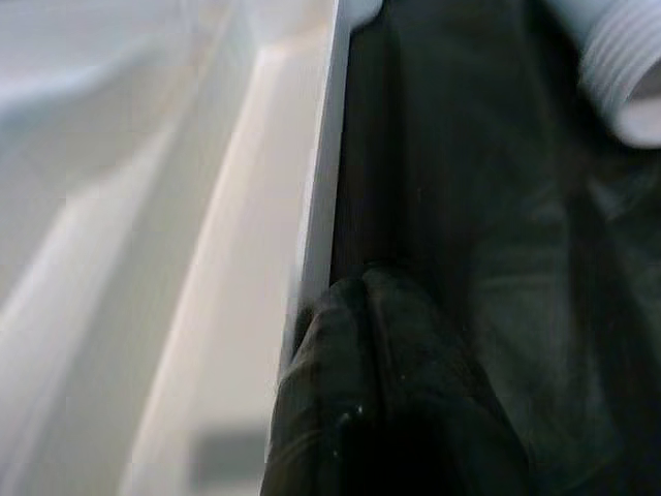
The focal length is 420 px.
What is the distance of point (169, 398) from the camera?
0.459 feet

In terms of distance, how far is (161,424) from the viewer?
134 millimetres

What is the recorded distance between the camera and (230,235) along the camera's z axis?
6.72 inches

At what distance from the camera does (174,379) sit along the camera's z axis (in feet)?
0.47

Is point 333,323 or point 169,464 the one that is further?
point 169,464

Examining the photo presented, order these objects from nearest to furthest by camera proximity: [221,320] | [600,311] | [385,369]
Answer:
[385,369], [600,311], [221,320]

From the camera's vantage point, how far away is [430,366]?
2.34 inches

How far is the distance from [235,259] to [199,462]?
0.231 ft

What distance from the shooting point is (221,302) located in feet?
0.51

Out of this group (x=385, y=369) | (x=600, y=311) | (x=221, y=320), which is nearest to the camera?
(x=385, y=369)

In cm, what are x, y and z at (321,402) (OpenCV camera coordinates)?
(-0.1, 2.2, 5.7)

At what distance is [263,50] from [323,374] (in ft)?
0.73

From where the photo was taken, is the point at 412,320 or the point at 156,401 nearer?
the point at 412,320

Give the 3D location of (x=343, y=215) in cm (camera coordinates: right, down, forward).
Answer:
(0.4, -0.9, 13.4)

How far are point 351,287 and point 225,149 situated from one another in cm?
14.1

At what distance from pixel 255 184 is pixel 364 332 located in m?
0.13

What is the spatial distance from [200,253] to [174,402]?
5.9 cm

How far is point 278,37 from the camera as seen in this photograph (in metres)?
0.24

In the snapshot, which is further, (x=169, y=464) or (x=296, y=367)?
(x=169, y=464)

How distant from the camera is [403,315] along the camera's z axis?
0.07 m

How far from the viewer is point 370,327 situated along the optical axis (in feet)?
0.23

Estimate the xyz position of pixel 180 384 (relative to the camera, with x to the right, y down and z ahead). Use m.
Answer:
(-0.051, 0.048, 0.142)
